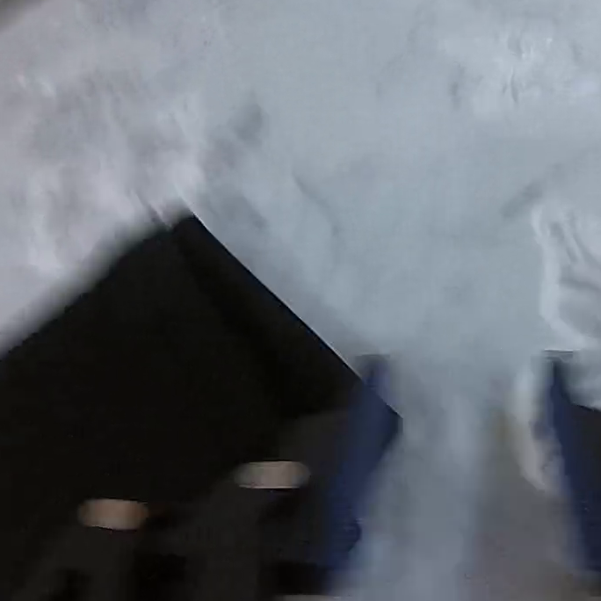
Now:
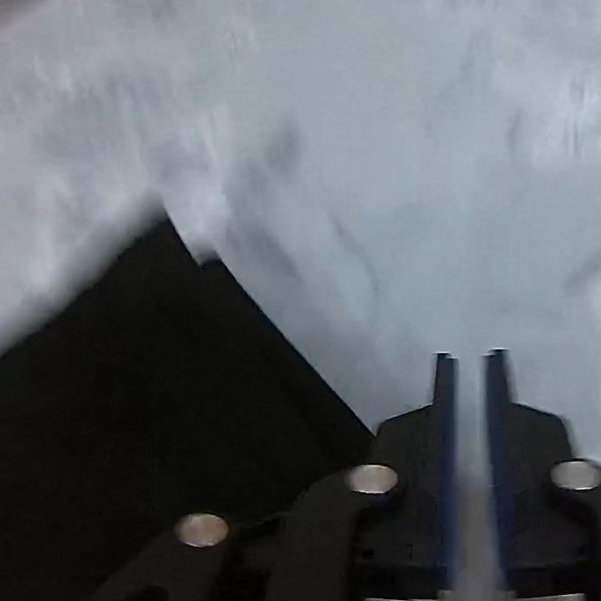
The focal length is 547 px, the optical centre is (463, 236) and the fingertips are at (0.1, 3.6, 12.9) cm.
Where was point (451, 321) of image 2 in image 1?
[403, 251]
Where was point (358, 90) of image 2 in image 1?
[316, 64]
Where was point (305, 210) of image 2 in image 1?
[272, 173]
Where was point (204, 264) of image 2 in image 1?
[183, 228]
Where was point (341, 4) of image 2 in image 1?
out of view
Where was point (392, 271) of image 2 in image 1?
[350, 215]
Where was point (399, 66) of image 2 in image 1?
[352, 40]
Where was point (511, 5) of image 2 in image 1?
out of view
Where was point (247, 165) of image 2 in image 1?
[219, 141]
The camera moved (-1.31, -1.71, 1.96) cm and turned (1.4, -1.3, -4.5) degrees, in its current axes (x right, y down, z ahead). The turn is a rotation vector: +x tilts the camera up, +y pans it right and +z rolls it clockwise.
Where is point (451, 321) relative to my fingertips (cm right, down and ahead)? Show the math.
In image 1: (403, 251)
Lens distortion: small
Corrected for the turn = (403, 251) rotated by (-1.4, 1.3, 4.5) degrees = (414, 260)
Parallax in y = 260 − 321 = -61 px
Pixels from centre = 260 − 236 = 24 px
Depth = (focal length × move down − pixels from centre × move ahead) / parallax = (547 × (-1.71) − 24 × 1.96) / (-61) = (-935.37 − 47.04) / (-61) = -982.41 / (-61) = 16.1 cm
Right of the camera = (x − centre x) × depth / focal length = (451 − 463) × 16.1 / 547 = -0.4 cm
Down from the camera = (y − centre y) × depth / focal length = (321 − 236) × 16.1 / 547 = 2.5 cm
Offset = (right, down, depth) − fingertips = (-0.4, 2.5, 16.1) − (0.1, 3.6, 12.9) = (-0.5, -1.1, 3.2) cm
Between the fingers? no
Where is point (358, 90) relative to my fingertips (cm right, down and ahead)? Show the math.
In image 1: (316, 64)
Lens distortion: too large to triangulate
Depth ≈ 24.2 cm
Right of the camera ≈ -4.8 cm
Down from the camera ≈ -6.7 cm
Offset = (right, down, depth) − fingertips = (-4.8, -6.7, 24.2) − (0.1, 3.6, 12.9) = (-4.9, -10.3, 11.3) cm
Between the fingers? no
